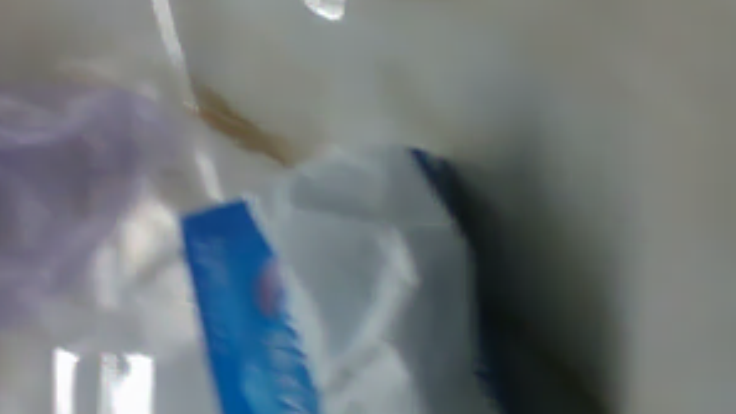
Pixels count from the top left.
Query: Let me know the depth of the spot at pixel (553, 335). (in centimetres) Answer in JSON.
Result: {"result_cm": 39.8}
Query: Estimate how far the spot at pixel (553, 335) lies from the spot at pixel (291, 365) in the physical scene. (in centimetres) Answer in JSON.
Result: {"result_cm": 9.2}
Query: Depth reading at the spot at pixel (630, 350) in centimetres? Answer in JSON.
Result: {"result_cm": 38.8}
